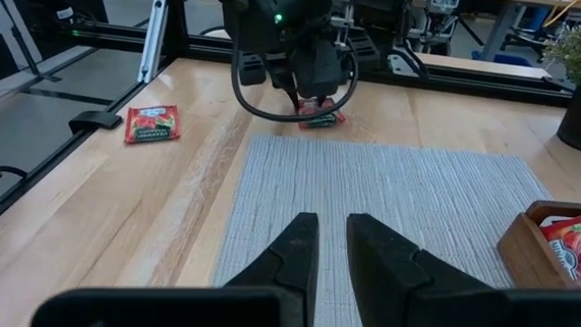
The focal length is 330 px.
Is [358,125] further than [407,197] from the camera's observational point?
Yes

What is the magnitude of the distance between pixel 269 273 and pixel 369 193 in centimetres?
31.3

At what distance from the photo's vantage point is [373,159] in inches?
16.08

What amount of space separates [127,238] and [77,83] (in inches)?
94.08

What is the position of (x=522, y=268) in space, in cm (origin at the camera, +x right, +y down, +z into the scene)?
(19.8, 9.0, 27.3)

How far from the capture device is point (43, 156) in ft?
1.241

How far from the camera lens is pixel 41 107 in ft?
6.478

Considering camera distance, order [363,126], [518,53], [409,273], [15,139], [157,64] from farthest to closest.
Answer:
1. [518,53]
2. [15,139]
3. [157,64]
4. [363,126]
5. [409,273]

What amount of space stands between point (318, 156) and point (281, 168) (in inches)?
2.07

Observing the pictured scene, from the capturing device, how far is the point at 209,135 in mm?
428

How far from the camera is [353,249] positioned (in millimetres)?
94

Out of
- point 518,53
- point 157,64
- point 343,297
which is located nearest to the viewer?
point 343,297

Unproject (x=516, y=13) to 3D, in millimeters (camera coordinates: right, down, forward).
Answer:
(1421, -941, 2002)

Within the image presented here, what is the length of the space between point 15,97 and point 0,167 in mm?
2249

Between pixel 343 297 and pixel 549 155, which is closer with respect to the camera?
pixel 343 297

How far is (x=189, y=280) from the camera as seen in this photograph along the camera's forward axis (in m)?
0.272

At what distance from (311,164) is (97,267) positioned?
0.236 m

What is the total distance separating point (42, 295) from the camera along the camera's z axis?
256 millimetres

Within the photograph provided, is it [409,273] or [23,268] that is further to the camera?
[23,268]

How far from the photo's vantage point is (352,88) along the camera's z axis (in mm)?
414

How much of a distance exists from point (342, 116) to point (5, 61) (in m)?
2.499

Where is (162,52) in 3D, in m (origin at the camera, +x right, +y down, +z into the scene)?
(-0.227, -0.197, 0.590)

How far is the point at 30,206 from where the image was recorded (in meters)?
0.323
